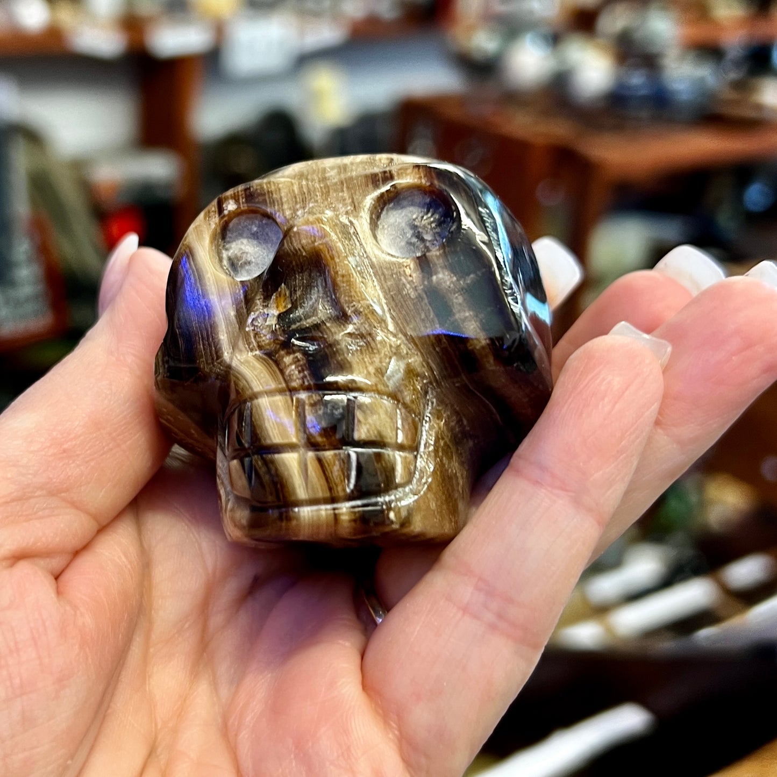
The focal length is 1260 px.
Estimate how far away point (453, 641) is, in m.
0.177
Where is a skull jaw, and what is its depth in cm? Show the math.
Position in the image: (372, 512)
Edge pixels: (225, 526), (470, 484)
Size in pixels = √((470 − 225)² + (526 − 484)²) = 249 px
Actual size ≈ 3.4 cm
Distance = focal length × actual size ÷ size in pixels = 1260 × 3.4 ÷ 249 = 17.2 cm
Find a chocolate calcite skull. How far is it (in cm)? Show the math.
Position in the image: (352, 347)
Edge pixels: (225, 525), (479, 183)
Size in pixels = √((479 − 225)² + (525 − 183)²) = 426 px
Actual size ≈ 6.1 cm
Distance = focal length × actual size ÷ size in pixels = 1260 × 6.1 ÷ 426 = 18.0 cm
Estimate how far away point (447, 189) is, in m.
0.185
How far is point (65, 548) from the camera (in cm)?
18.5
